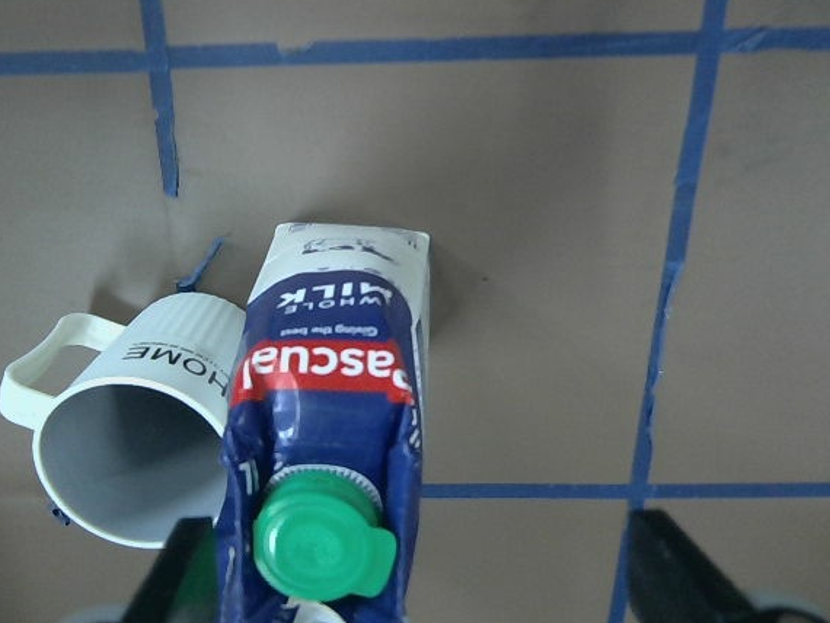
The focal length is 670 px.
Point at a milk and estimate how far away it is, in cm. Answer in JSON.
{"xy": [332, 373], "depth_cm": 17.3}
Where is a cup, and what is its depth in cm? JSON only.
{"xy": [133, 444], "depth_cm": 32.8}
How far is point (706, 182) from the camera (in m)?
0.32
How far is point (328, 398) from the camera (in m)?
0.17
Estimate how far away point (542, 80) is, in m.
0.30
